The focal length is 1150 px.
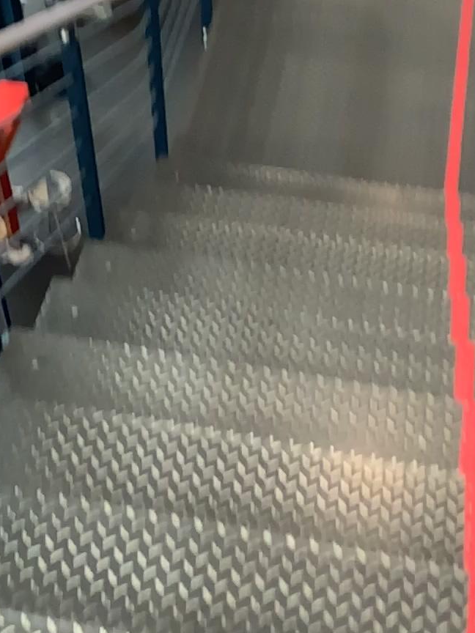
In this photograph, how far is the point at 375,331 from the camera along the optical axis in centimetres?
323

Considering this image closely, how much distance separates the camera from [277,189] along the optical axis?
172 inches

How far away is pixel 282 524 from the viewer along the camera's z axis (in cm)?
235

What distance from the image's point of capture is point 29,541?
7.27ft

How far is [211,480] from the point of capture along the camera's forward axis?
2.49 m

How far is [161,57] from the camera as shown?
15.2 ft

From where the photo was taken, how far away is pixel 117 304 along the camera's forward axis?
127 inches

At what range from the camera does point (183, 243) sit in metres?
3.76

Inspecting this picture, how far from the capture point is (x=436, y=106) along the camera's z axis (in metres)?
4.85
